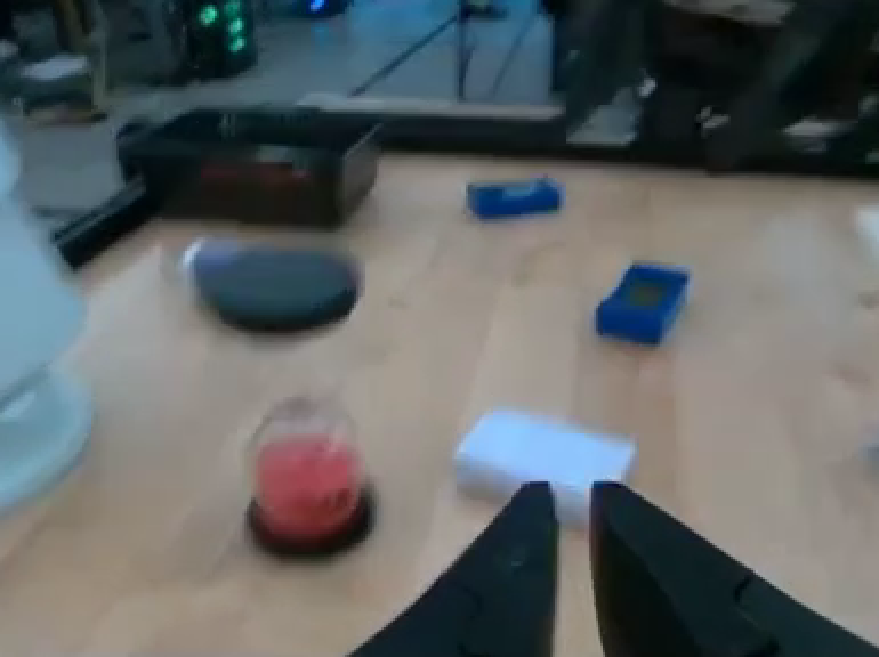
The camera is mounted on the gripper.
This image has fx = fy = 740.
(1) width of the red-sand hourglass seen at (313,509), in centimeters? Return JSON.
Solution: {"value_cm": 3.6}
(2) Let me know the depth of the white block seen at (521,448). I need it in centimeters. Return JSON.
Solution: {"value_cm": 27.8}
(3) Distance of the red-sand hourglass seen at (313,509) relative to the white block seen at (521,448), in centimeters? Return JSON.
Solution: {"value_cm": 7.9}
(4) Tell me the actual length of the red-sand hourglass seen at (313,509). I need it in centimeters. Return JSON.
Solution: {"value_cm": 5.4}
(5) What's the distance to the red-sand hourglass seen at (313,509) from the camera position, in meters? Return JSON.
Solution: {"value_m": 0.246}
